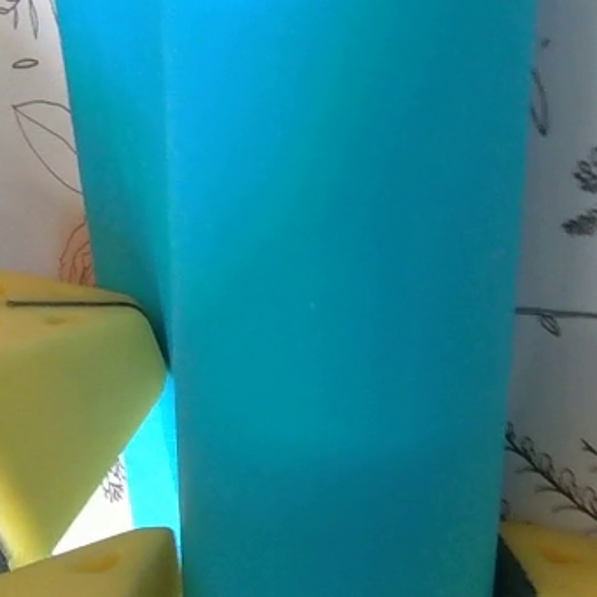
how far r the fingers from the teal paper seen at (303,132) ~2.3in
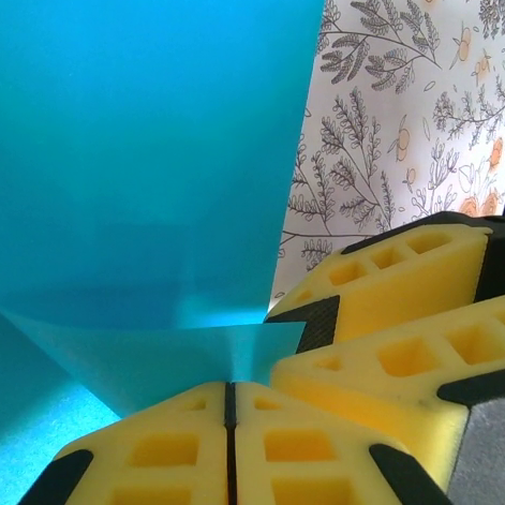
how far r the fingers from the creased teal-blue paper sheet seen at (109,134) ~2.6in
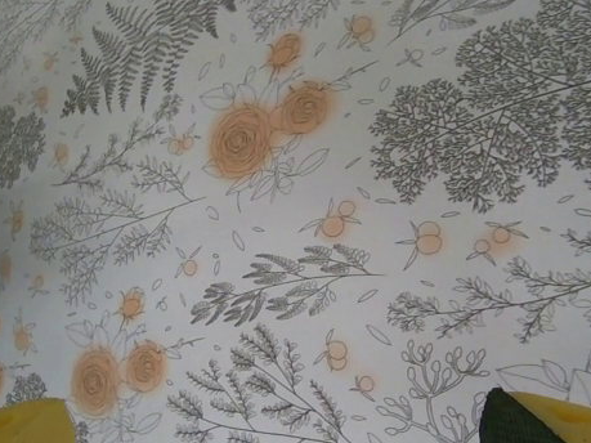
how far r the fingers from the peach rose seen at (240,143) ~8.4in
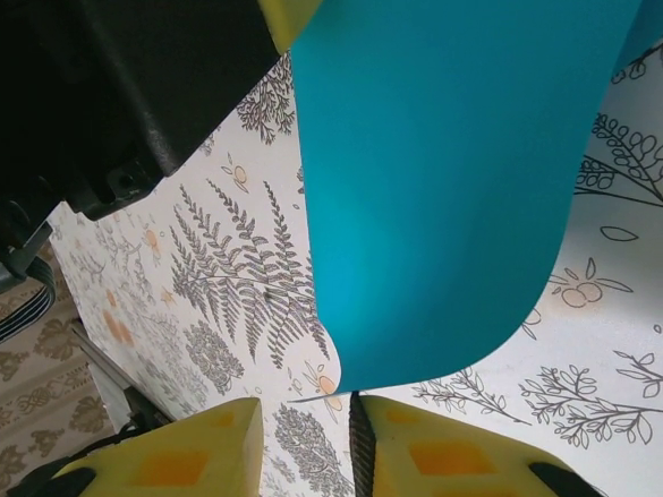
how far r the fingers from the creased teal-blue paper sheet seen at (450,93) ~3.2in
